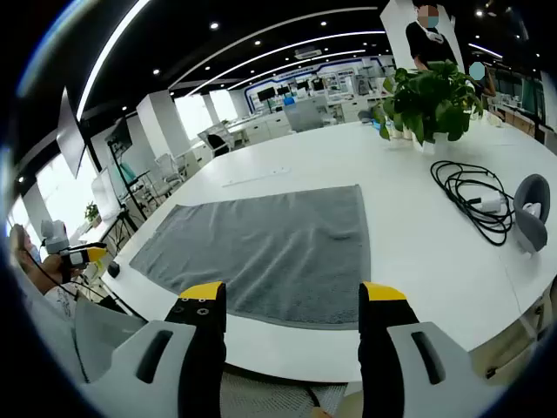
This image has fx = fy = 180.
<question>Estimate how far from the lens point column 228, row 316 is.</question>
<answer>roughly 0.241 m</answer>
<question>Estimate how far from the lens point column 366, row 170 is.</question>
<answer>roughly 0.487 m</answer>
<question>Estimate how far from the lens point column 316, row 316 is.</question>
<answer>roughly 0.212 m</answer>
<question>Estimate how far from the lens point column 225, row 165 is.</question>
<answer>roughly 0.999 m</answer>
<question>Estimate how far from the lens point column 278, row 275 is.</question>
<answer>roughly 0.290 m</answer>
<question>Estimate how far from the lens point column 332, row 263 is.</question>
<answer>roughly 0.279 m</answer>
